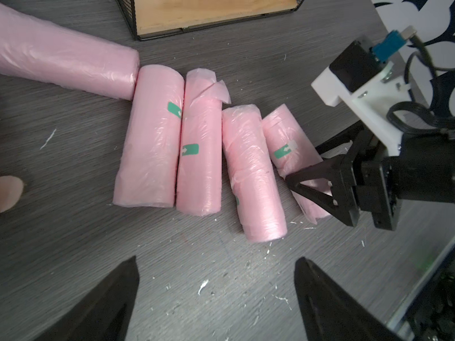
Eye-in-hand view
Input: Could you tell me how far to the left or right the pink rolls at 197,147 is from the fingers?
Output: 1.5 centimeters left
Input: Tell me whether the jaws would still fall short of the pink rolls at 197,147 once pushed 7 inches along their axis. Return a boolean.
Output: false
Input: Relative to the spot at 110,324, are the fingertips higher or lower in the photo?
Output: higher
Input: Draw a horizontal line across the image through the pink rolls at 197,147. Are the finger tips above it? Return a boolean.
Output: false
